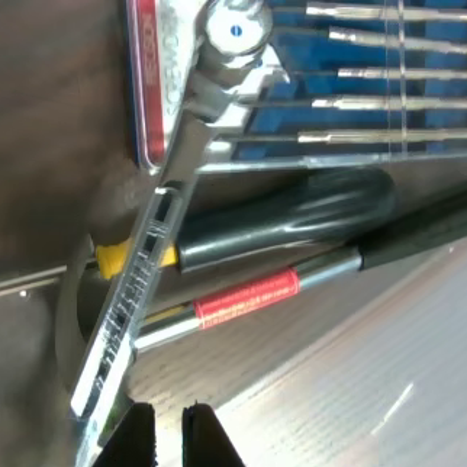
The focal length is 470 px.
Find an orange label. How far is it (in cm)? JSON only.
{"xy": [248, 298], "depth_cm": 15.1}
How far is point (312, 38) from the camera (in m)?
0.15
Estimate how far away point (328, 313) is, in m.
0.18
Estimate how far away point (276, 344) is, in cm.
17.3
